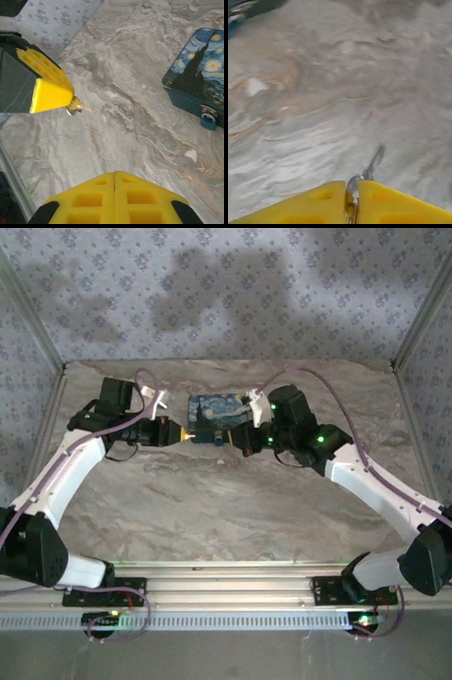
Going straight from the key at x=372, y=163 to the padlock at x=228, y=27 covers 9 in.
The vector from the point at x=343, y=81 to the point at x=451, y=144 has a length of 9 in.
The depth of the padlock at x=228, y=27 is 10 in.
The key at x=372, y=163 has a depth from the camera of 15 in.
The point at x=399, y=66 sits 17 in from the camera.
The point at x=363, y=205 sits 3 in from the camera.
